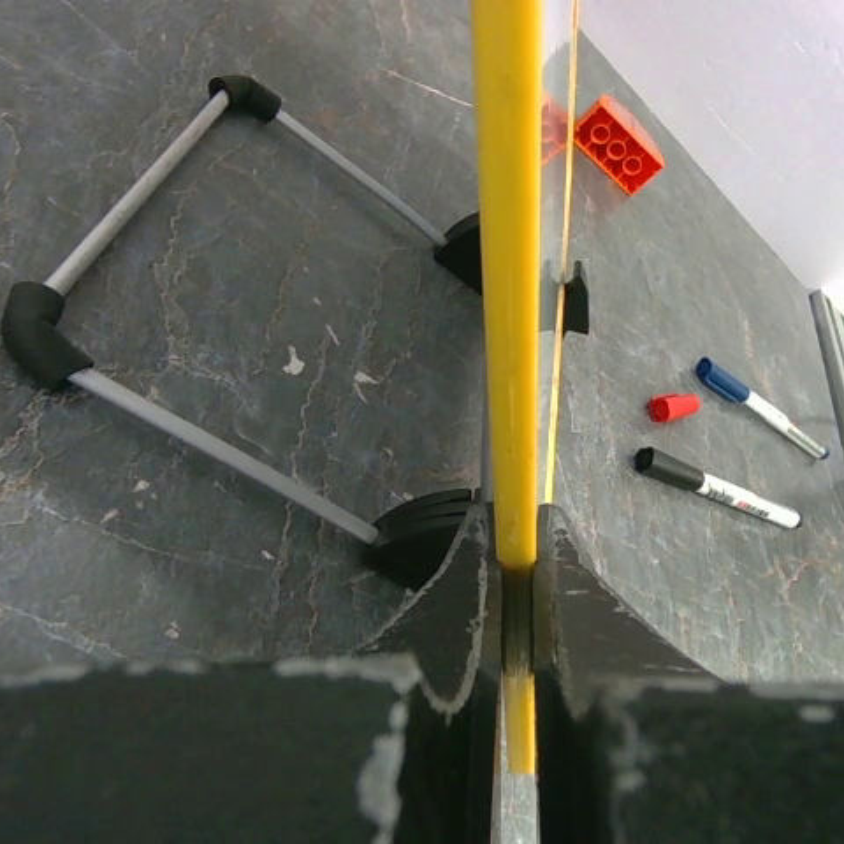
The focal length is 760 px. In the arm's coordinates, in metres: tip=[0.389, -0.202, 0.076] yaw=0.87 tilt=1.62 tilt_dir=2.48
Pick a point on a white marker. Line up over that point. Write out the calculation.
White marker: pixel (658, 465)
Spot straight below the gripper: (346, 649)
Offset right in the picture ≈ 0.134 m
Offset up in the picture ≈ 0.131 m
Picture right, in the arm's axes = (cos(yaw), sin(yaw)) = (cos(0.87), sin(0.87)) = (0.645, 0.764)
Picture up, in the arm's axes = (-sin(yaw), cos(yaw)) = (-0.764, 0.645)
Move = offset right * picture right + offset up * picture up = 0.134 * (0.645, 0.764) + 0.131 * (-0.764, 0.645) = (-0.014, 0.187) m
New position = tip + move = (0.389, -0.202) + (-0.014, 0.187) = (0.375, -0.015) m
Distance to move = sqrt((-0.014)^2 + 0.187^2) = 0.188 m
Lined up already (within 0.02 m)? 0.188 >= 0.02, so no
